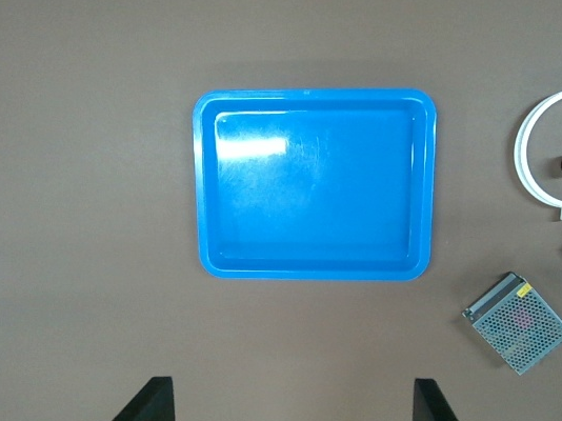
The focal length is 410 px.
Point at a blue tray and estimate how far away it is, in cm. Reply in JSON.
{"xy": [314, 178], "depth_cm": 59.9}
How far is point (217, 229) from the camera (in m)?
0.611
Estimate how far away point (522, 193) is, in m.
0.591
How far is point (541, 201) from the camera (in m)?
0.580
